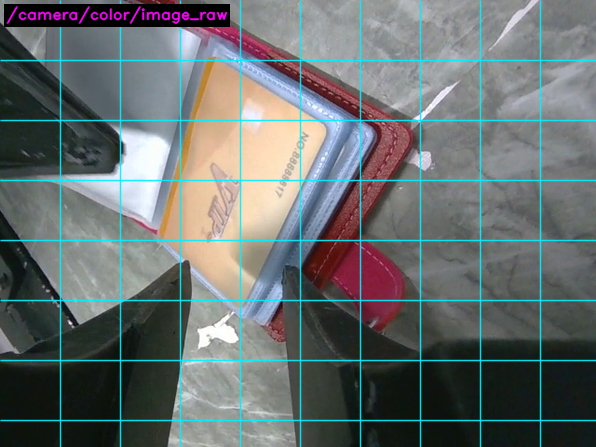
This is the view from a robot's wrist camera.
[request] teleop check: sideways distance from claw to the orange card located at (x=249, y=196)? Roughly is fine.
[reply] 5 millimetres to the right
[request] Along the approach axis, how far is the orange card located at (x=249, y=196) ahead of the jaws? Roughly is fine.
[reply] About 22 millimetres
